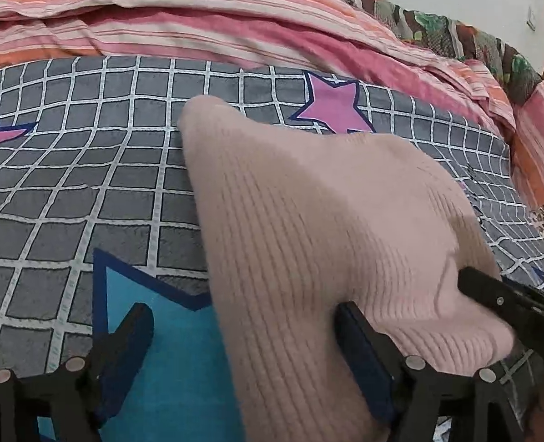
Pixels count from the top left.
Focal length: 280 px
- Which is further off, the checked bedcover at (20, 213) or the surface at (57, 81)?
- the surface at (57, 81)
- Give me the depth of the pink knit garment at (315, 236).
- 11.7 cm
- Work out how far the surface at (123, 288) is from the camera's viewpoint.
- 12.2 cm
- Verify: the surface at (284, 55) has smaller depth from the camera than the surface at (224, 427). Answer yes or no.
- no
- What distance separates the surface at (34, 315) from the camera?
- 9.2 cm
